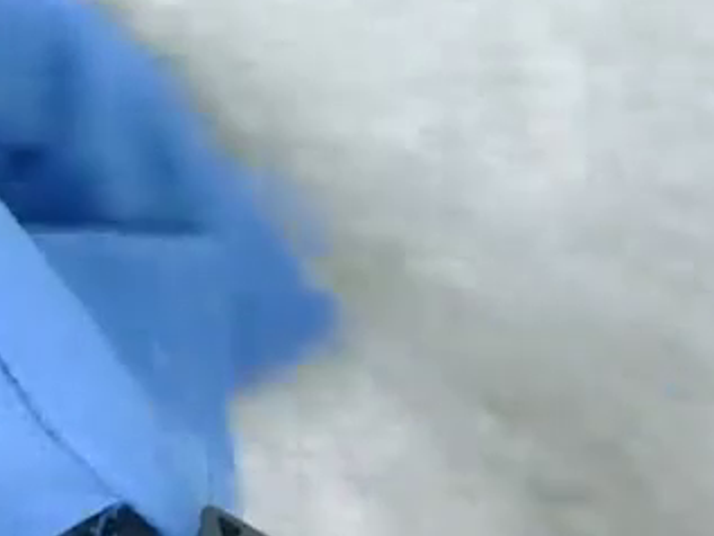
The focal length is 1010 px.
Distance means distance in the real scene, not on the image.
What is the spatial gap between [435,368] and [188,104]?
0.344 ft

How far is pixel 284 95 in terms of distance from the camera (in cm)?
29.2

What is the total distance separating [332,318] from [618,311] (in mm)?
90

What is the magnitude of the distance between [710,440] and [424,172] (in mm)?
125

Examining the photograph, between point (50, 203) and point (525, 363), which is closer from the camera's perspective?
point (50, 203)

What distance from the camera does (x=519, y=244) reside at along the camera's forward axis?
31.2 centimetres

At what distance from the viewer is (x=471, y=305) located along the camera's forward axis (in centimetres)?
30.8

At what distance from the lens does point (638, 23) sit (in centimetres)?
32.3

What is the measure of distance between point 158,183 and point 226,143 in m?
0.035

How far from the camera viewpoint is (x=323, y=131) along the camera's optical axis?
29.5 cm

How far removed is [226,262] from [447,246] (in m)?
0.074

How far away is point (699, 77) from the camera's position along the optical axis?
0.329 metres

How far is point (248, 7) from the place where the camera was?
0.947 ft

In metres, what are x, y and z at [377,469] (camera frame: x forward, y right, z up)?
(0.298, 0.006, -0.060)

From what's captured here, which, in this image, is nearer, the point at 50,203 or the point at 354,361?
the point at 50,203

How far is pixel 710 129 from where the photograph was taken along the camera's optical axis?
0.330m

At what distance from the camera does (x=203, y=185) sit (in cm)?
26.1

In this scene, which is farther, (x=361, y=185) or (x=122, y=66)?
(x=361, y=185)

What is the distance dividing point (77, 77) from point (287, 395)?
105 mm

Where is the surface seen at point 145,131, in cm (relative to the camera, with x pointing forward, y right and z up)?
(25.6, -5.3, 3.4)

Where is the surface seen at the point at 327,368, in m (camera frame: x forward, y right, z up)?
(0.294, -0.008, -0.029)
